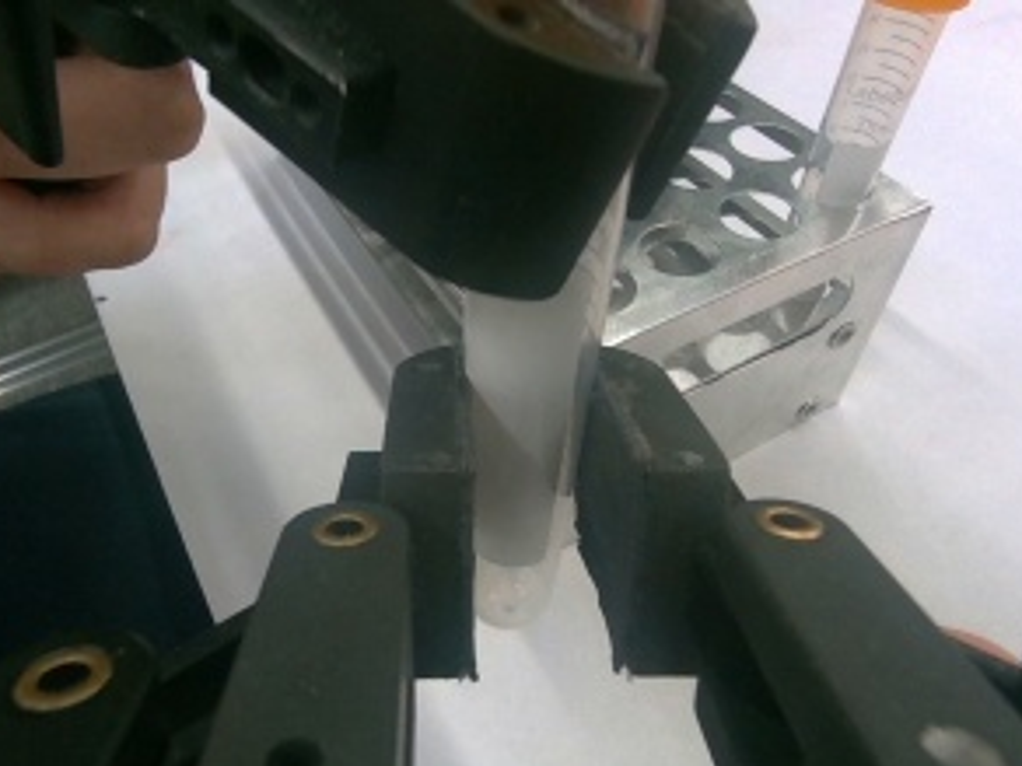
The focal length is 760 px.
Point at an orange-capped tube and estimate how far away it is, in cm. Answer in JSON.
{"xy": [897, 61], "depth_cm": 15.7}
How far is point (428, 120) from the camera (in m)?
0.06
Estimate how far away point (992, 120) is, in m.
0.33
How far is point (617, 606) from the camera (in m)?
0.08
